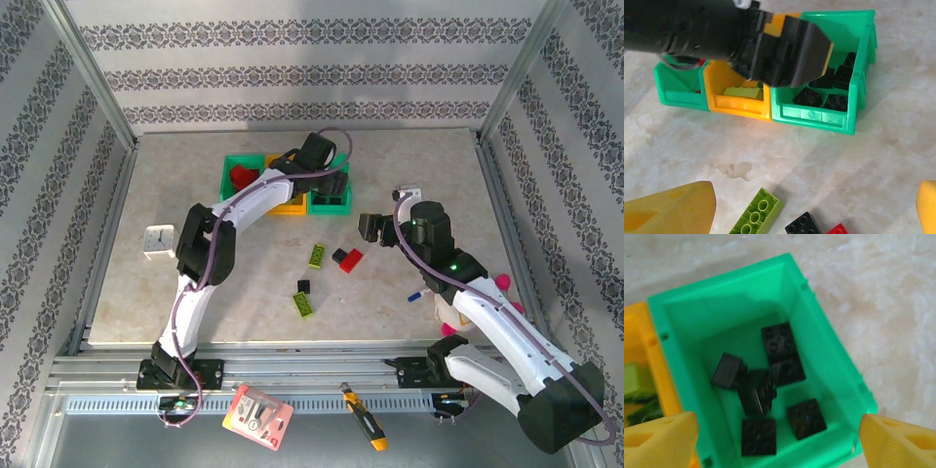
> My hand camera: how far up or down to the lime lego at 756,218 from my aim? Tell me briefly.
Looks like 188mm down.
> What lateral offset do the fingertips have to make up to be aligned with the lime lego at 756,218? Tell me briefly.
71mm left.
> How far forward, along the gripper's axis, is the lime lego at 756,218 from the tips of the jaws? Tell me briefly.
Looks like 139mm.
